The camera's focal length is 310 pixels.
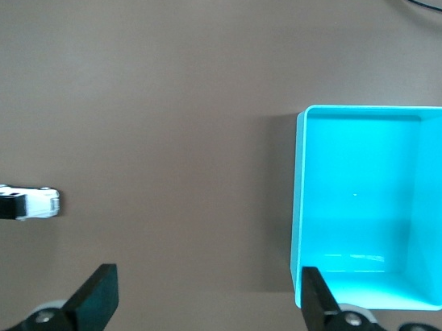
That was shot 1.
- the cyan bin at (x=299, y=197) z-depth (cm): 48.0
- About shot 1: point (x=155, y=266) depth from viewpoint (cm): 60.2
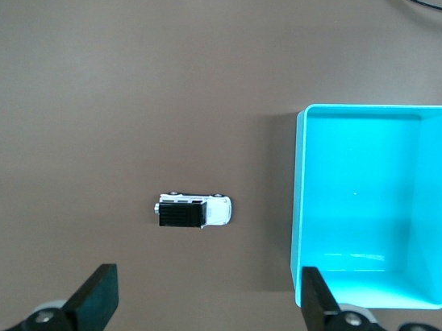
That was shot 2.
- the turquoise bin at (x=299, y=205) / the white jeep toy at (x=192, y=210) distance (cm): 17.4
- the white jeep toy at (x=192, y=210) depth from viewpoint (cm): 52.4
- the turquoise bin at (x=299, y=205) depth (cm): 47.6
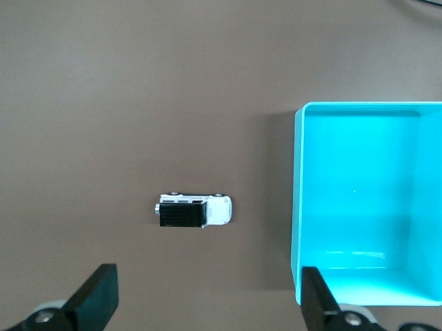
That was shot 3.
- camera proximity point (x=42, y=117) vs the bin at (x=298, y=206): bin at (x=298, y=206)
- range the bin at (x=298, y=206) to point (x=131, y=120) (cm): 32.2
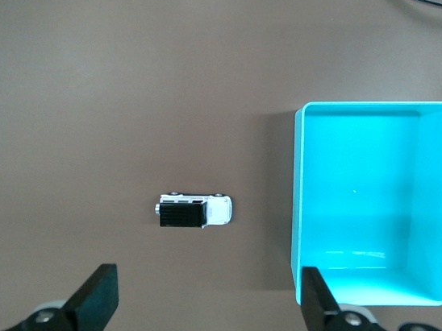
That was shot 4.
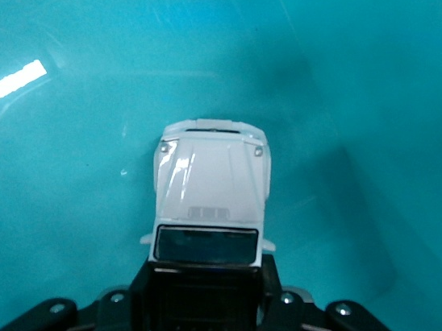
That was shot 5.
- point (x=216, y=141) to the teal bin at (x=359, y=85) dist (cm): 7.3
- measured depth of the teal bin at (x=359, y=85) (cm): 14.4
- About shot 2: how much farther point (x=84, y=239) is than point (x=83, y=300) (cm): 47.8
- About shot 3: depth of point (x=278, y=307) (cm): 60.8
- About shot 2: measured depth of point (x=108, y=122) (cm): 55.9
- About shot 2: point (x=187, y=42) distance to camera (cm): 53.0
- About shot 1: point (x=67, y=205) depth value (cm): 59.0
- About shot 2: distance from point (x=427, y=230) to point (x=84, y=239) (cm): 62.1
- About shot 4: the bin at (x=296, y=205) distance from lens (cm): 50.4
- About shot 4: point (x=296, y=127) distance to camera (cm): 52.1
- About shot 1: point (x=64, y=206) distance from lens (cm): 59.0
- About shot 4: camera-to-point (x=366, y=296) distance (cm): 51.2
